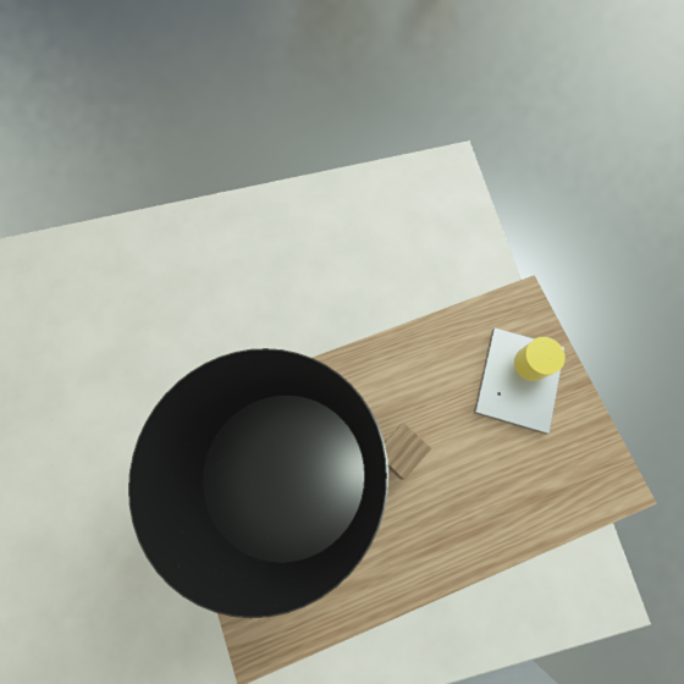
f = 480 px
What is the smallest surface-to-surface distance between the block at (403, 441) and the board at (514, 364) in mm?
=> 84
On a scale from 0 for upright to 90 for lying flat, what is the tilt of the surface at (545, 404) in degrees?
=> 90
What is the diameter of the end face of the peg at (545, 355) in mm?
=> 49
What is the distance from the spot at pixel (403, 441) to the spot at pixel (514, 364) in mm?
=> 193
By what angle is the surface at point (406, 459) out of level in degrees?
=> 0
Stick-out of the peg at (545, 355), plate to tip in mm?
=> 45
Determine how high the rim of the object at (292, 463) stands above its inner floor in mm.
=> 200
